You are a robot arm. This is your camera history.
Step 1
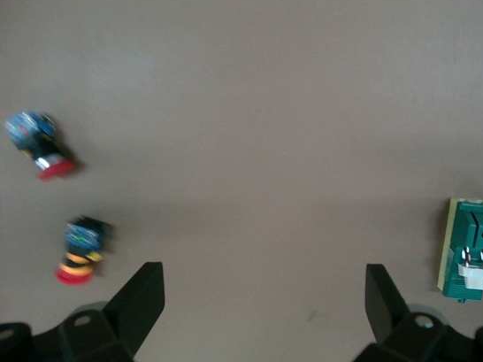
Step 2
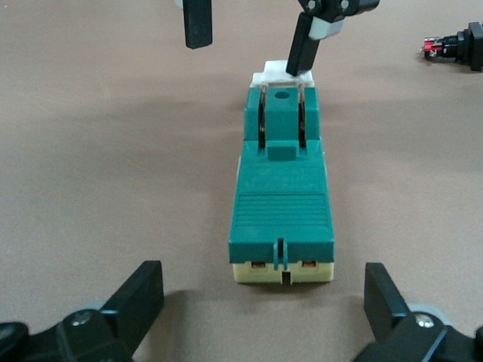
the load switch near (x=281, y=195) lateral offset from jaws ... right by 0.8 centimeters
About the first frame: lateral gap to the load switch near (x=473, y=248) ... right by 23.0 centimeters
